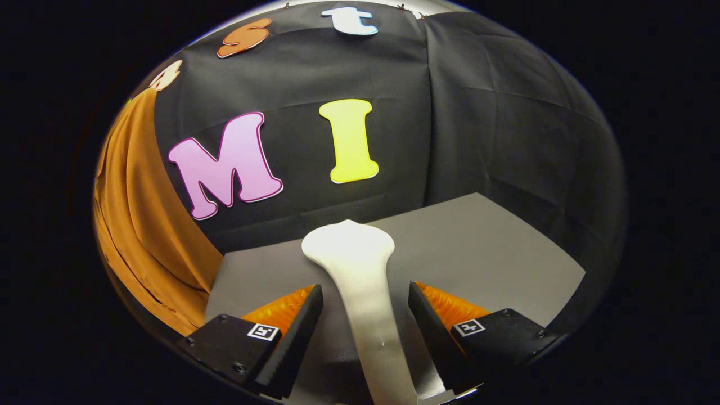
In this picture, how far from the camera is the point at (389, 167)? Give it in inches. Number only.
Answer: 27.1
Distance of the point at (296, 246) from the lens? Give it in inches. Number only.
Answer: 9.3
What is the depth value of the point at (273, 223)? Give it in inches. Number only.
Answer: 23.2
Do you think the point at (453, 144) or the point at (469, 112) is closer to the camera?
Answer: point at (469, 112)
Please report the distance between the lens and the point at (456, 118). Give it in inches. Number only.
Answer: 22.4
